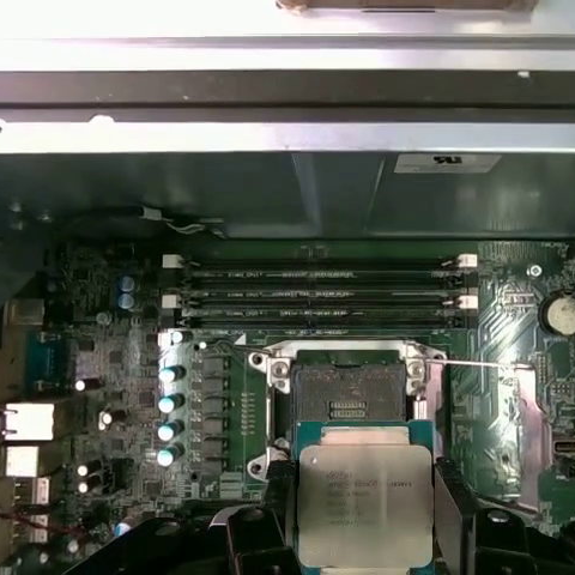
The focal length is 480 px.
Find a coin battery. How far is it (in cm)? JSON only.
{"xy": [564, 314], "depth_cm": 24.5}
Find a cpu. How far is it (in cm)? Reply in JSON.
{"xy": [363, 496], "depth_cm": 15.0}
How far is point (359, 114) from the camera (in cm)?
10.4
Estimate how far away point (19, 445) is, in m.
0.218
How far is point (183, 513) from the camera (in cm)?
24.1
